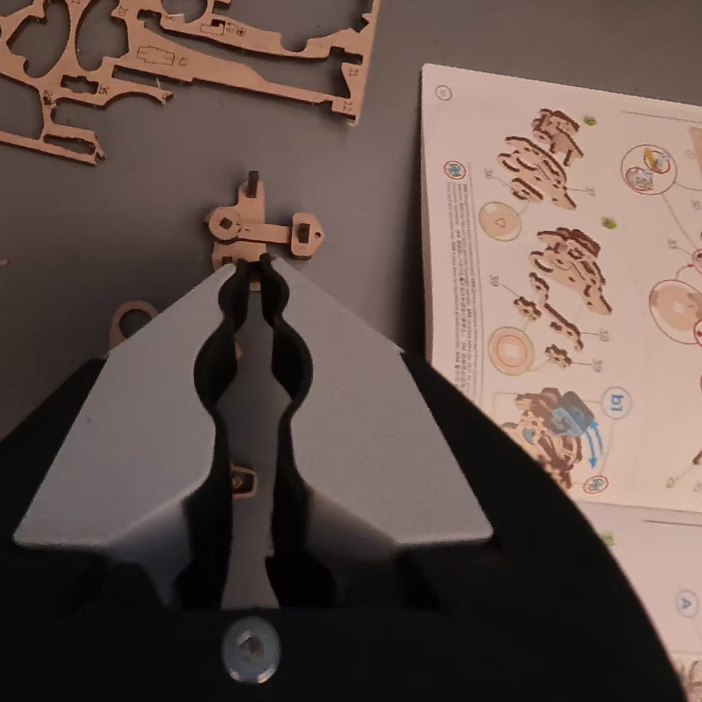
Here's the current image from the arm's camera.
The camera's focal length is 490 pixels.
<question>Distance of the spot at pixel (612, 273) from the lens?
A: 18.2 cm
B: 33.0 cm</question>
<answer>A</answer>
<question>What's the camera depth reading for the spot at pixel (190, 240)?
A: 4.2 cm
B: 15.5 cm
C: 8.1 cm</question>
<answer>B</answer>
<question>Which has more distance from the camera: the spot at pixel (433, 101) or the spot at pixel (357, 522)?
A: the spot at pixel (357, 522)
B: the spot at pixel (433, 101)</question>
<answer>B</answer>
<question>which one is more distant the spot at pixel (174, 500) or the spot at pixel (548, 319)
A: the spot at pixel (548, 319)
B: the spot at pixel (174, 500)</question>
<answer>A</answer>
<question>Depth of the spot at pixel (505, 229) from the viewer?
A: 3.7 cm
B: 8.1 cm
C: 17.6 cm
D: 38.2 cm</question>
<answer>C</answer>
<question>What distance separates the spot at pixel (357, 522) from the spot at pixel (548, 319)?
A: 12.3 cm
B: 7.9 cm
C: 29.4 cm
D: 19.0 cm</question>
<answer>A</answer>
